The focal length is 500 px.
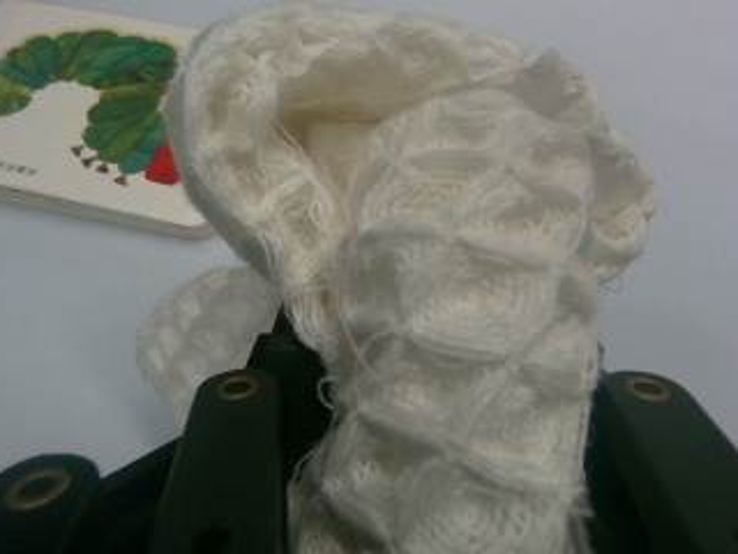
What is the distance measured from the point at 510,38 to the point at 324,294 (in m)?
0.276

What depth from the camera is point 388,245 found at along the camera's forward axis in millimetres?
68

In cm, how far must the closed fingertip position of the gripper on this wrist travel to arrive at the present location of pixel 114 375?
13.2

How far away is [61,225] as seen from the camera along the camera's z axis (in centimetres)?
22.4

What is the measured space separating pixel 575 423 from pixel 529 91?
0.052m

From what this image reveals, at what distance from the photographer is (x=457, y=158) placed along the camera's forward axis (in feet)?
0.234

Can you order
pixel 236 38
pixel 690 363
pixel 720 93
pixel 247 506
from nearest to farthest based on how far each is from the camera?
pixel 247 506 < pixel 236 38 < pixel 690 363 < pixel 720 93

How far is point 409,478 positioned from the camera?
0.062 m

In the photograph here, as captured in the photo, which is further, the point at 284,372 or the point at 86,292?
the point at 86,292

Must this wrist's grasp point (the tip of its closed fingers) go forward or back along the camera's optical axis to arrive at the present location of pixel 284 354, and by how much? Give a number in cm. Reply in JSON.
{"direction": "back", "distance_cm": 3.3}

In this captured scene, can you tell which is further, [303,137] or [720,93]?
[720,93]

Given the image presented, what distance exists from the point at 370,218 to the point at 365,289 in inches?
0.41

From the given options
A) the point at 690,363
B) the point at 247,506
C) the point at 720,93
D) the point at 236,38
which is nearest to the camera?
the point at 247,506

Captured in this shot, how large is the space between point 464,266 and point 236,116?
1.64 inches

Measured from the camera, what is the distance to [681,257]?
216mm

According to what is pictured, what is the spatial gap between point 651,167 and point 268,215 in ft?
0.751

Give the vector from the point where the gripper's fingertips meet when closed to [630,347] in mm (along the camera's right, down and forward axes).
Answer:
(94, 21, 82)

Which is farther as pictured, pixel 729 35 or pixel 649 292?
pixel 729 35

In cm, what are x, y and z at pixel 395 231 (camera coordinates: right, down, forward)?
(0.4, -0.6, 6.8)

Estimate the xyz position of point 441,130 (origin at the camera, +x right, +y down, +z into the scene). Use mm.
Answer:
(11, -22, 75)

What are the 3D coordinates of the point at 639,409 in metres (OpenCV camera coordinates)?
(0.036, 0.018, 0.066)

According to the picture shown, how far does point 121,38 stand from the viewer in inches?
10.64

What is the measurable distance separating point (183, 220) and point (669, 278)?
20.7cm

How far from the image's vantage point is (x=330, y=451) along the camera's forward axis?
0.234ft

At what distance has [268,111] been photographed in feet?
0.257

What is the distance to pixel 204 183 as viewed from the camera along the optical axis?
0.255 ft

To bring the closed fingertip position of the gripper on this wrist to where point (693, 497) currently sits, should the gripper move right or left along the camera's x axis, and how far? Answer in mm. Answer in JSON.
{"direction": "right", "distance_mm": 25}
